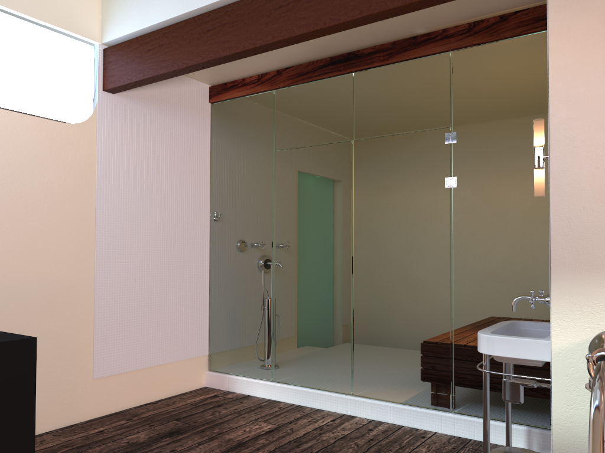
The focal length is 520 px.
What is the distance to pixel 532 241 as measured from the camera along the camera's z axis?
9.68 feet

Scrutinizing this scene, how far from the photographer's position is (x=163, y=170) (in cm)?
397

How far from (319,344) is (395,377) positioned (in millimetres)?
606

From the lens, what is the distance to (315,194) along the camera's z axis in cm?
378

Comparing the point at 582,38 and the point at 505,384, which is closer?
the point at 582,38

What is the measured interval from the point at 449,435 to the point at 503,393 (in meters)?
0.83

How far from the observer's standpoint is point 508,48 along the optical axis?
308cm

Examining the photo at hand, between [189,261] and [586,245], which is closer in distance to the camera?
[586,245]

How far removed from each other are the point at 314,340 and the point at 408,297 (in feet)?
2.64

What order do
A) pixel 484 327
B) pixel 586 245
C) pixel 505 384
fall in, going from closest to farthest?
pixel 586 245
pixel 505 384
pixel 484 327

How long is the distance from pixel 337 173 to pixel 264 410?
69.0 inches

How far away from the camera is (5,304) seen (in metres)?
3.00

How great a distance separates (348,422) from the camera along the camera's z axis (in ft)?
11.3

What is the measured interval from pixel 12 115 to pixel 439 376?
2998mm

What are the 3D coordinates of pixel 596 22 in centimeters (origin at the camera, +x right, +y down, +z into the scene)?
(107, -82, 190)

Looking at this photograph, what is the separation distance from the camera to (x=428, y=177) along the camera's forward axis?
10.8 feet

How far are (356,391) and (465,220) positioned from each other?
137 centimetres

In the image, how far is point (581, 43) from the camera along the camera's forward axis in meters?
1.92

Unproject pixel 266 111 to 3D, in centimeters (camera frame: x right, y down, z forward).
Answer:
(-28, -106, 408)

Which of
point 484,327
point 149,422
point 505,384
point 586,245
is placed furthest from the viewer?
point 149,422

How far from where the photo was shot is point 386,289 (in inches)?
136

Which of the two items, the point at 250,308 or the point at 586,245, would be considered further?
the point at 250,308

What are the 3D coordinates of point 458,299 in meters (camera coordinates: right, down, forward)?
(0.95, 0.32, 3.18)
